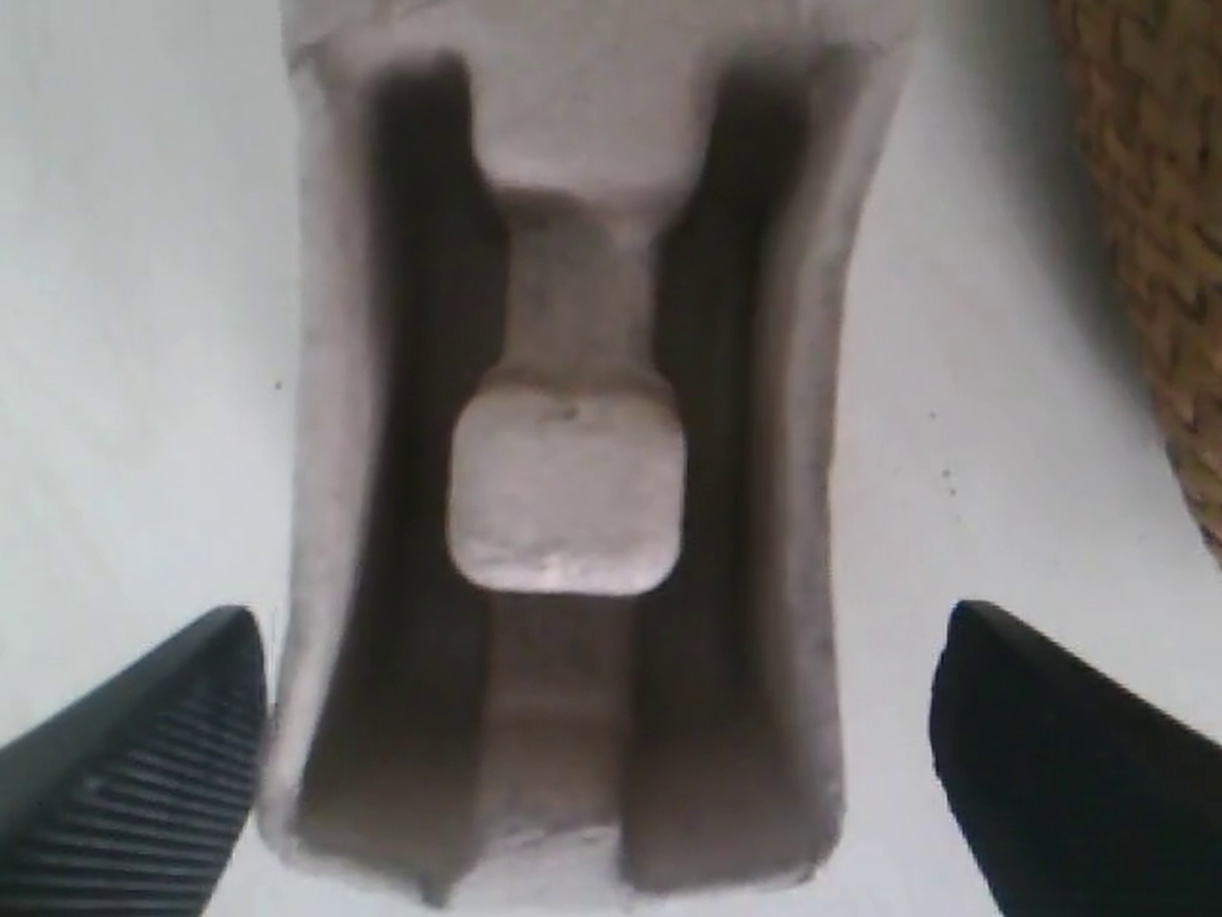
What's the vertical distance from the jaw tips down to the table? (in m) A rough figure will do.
0.03 m.
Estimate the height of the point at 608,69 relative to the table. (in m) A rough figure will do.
0.05 m.
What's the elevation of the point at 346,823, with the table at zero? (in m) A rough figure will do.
0.05 m.
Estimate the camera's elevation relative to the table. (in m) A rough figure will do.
0.15 m.
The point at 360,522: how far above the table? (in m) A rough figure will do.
0.04 m.
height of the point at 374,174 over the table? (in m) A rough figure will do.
0.04 m.
